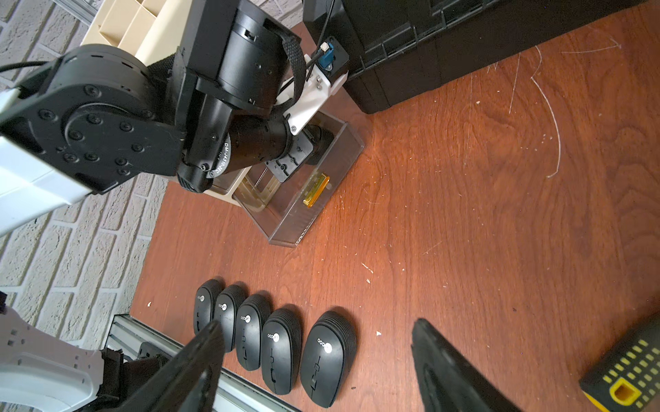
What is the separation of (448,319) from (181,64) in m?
0.314

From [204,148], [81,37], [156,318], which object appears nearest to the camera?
[204,148]

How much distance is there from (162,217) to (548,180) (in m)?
0.789

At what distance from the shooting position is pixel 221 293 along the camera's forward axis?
1.299 feet

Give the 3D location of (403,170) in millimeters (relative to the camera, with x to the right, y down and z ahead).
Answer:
(112, -41, 314)

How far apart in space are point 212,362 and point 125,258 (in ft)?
2.582

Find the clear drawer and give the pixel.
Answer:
[306,204]

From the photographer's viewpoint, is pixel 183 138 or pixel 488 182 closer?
pixel 183 138

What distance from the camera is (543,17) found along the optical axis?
236mm

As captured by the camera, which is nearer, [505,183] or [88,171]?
[88,171]

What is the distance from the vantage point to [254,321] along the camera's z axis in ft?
1.123

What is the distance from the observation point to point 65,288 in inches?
22.47

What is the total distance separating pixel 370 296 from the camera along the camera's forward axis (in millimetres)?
291

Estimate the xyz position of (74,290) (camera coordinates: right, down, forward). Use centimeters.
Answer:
(-61.9, 20.7, 58.1)

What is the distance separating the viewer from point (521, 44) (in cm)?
26.4

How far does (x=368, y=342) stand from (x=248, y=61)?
0.966ft

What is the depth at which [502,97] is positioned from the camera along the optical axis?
0.274 m

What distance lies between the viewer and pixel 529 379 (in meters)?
0.201
